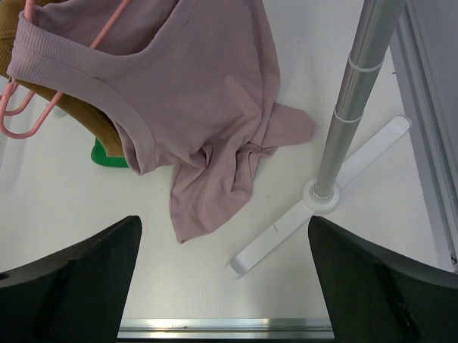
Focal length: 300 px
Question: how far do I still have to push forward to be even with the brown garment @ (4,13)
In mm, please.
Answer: 155

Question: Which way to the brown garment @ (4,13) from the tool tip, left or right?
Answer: left

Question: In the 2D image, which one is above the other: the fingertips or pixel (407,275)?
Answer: the fingertips

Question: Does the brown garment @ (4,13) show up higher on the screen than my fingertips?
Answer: yes

